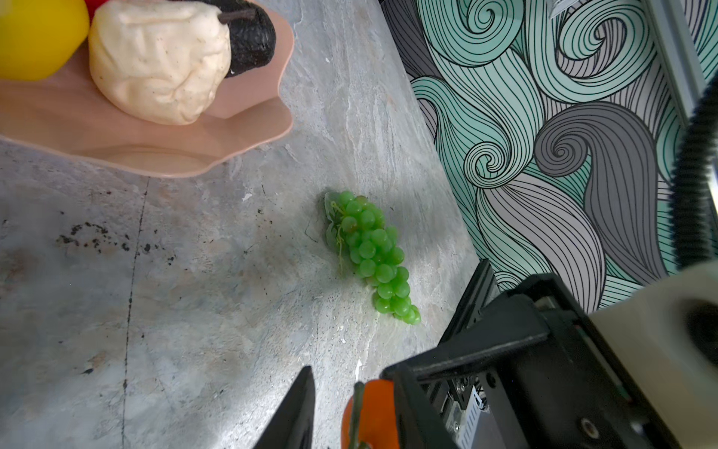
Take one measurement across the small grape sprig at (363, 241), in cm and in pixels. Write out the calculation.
Real size ~ 14.7 cm
Endpoints: (349, 191), (384, 313)
Size in the image = sqrt((384 - 349)**2 + (313 - 191)**2) = 127 px
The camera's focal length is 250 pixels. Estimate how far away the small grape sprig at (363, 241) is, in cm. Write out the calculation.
Distance from the camera = focal length * real size / size in the image = 250 * 14.7 / 127 = 28.9 cm
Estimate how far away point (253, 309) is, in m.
0.211
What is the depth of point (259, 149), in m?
0.257
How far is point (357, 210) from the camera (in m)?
0.289
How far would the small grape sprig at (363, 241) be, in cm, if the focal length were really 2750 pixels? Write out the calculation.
Distance from the camera = focal length * real size / size in the image = 2750 * 14.7 / 127 = 318.3 cm
